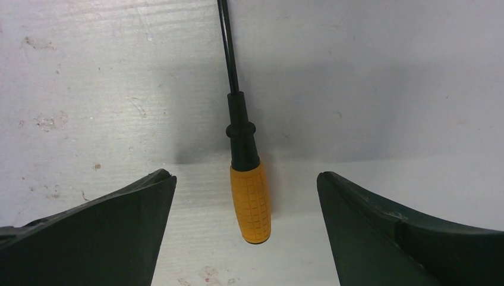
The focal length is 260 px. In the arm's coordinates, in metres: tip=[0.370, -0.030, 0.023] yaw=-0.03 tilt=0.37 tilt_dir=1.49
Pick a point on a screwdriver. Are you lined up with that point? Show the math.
Screwdriver: at (250, 205)
Where the gripper would land: (244, 174)
Error right in the picture ~ 0.004 m
Error up in the picture ~ -0.018 m
Picture right, in the arm's axes = (cos(yaw), sin(yaw)) = (cos(-0.03), sin(-0.03)) = (1.000, -0.030)
Picture up, in the arm's axes = (-sin(yaw), cos(yaw)) = (0.030, 1.000)
Move = error right * picture right + error up * picture up = 0.004 * (1.000, -0.030) + (-0.018) * (0.030, 1.000) = (0.003, -0.018) m
New position = tip + move = (0.370, -0.030) + (0.003, -0.018) = (0.373, -0.048) m
Length of the move = sqrt(0.003**2 + (-0.018)**2) = 0.018 m
Lined up (within 0.02 m)? 0.018 < 0.02, so yes
